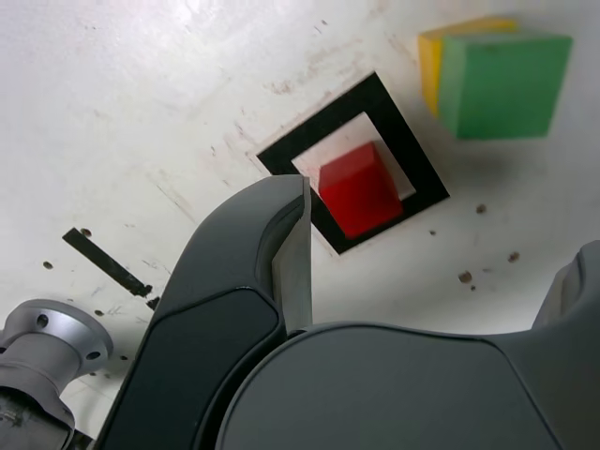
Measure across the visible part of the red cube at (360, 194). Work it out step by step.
Physical size: about 5.3 cm
Endpoints: (340, 156), (377, 226)
Apparent size = sqrt((377 - 340)^2 + (226 - 156)^2) = 79 px
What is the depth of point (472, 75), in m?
0.15
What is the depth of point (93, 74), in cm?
23.8
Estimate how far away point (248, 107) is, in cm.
24.0
